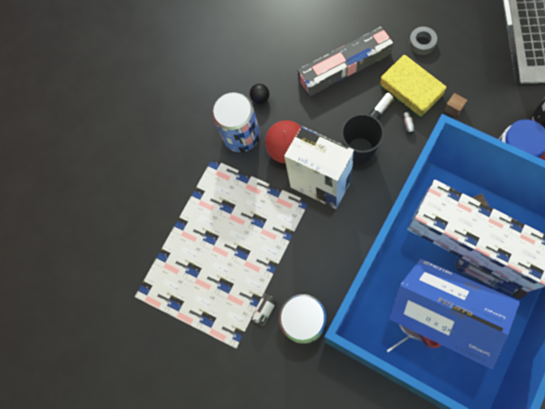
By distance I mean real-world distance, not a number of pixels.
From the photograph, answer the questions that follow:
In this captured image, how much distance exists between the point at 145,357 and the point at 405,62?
0.739m

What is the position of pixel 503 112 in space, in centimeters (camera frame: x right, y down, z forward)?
(45.2, -18.0, 101.1)

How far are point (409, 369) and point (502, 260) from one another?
25.4 centimetres

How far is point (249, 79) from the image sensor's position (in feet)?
3.567

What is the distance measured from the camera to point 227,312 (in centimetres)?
94.9

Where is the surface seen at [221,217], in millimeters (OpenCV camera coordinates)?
(-97, 24, 1004)

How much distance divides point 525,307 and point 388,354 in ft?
0.831

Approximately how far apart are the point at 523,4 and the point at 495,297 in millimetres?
653

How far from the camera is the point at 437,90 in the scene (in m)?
1.001

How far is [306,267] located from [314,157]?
219 mm

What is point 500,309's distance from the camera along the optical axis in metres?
0.744

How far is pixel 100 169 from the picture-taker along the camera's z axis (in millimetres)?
1059

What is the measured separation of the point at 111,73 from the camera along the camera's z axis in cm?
112.4

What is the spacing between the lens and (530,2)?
3.488 ft

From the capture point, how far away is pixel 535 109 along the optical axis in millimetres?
983

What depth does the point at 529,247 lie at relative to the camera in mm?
771

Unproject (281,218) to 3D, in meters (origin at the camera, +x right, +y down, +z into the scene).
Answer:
(0.018, 0.027, 0.991)

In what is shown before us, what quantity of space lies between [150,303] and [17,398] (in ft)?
0.902
